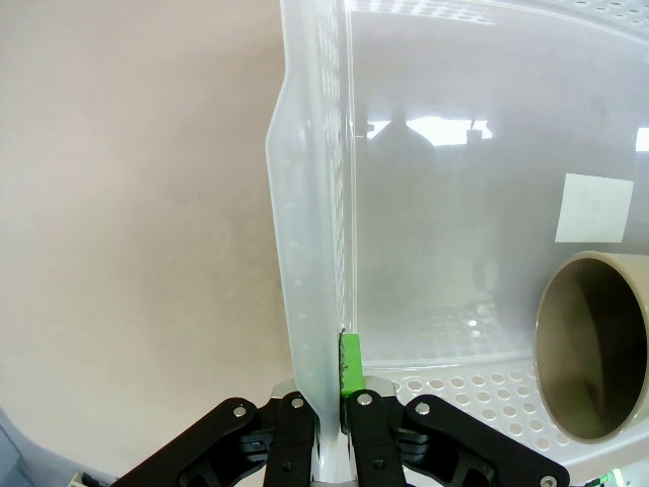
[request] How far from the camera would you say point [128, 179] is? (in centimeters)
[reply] Around 17.4 cm.
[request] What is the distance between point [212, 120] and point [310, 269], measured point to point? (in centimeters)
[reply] Close to 10.6 cm.
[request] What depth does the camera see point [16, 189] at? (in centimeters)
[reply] Estimated at 18.3 cm.
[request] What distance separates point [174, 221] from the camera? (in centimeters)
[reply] It's roughly 18.1 cm from the lens.
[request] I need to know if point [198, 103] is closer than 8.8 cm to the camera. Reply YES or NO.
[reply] NO
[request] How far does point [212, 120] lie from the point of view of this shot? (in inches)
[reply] Approximately 6.2 in.
